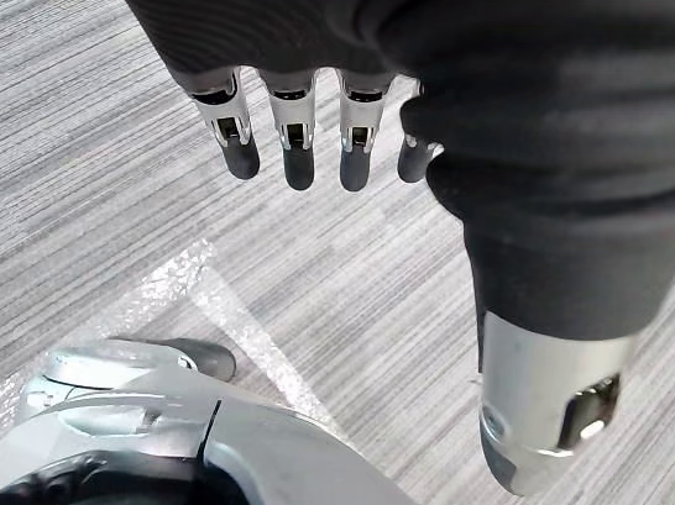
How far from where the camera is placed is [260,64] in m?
0.10

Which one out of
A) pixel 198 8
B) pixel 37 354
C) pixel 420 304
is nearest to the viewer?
pixel 198 8

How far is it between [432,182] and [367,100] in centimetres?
9.8

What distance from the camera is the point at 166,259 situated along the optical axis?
21.08 inches

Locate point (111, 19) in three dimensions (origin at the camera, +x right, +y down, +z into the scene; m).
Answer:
(-0.338, -0.348, 0.582)

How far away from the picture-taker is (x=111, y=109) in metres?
0.55

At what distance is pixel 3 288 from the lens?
478 mm

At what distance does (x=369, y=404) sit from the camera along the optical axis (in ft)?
1.88

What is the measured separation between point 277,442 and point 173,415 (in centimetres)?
5.1

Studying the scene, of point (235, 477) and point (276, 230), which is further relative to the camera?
point (276, 230)

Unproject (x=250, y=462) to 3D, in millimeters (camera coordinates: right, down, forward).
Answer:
(-30, 72, 123)

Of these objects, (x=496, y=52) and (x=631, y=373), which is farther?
(x=631, y=373)

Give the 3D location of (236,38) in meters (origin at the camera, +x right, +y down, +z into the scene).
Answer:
(-0.023, -0.048, 0.088)

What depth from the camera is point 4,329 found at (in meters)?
0.47

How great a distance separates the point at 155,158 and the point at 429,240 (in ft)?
1.49

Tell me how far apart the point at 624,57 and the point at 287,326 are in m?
0.54

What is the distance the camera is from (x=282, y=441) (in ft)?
0.44

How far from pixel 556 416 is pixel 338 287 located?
0.52 m

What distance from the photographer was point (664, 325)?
80.5 cm

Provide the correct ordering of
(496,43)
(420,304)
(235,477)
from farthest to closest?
(420,304)
(235,477)
(496,43)

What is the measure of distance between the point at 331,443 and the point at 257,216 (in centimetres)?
46.3

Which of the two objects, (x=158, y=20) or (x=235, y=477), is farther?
(x=235, y=477)

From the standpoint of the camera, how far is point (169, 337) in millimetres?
522
